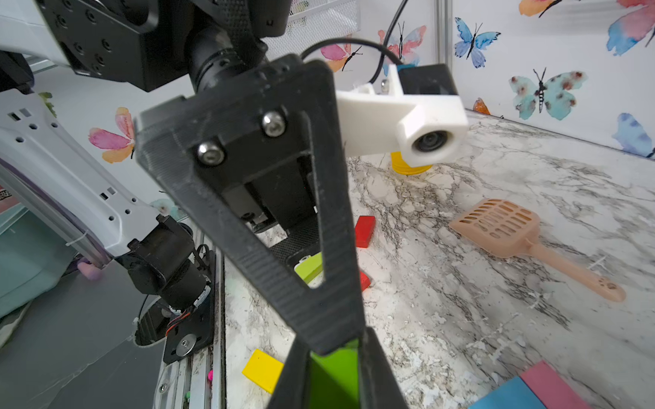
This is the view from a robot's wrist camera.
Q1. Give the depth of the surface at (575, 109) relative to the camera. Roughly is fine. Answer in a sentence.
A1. Measured from the camera, the surface at (575, 109) is 50 cm away.

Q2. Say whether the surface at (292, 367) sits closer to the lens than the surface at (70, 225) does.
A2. yes

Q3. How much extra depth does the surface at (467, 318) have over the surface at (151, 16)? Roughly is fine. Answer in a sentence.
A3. Seen from the camera, the surface at (467, 318) lies further off than the surface at (151, 16) by about 18 cm.

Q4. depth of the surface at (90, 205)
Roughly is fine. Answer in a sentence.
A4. The distance from the camera to the surface at (90, 205) comes out to 29 cm.

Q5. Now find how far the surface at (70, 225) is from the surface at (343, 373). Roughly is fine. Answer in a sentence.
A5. Taking depth into account, the surface at (343, 373) and the surface at (70, 225) are 38 cm apart.

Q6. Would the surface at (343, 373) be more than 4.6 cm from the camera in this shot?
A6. yes

